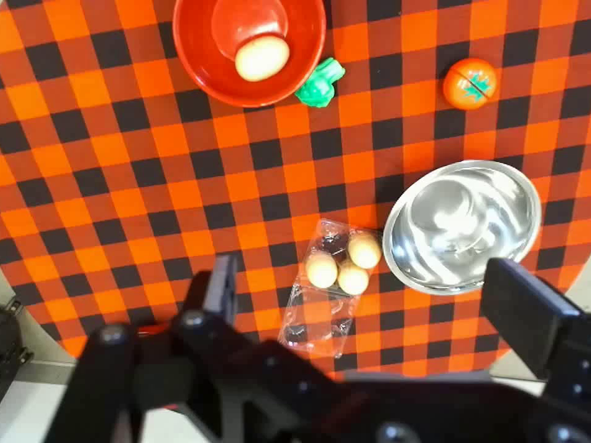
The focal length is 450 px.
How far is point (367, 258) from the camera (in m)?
0.624
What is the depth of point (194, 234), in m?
0.670
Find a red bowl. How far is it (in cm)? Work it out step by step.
Pixel: (204, 36)
Endpoints: (177, 53), (321, 53)
Span in the image = 321 - 177 = 144 px
True span ≈ 15.8 cm
Distance from the camera = focal length * true span / span in the image = 450 * 15.8 / 144 = 49.4 cm
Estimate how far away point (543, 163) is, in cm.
62.4
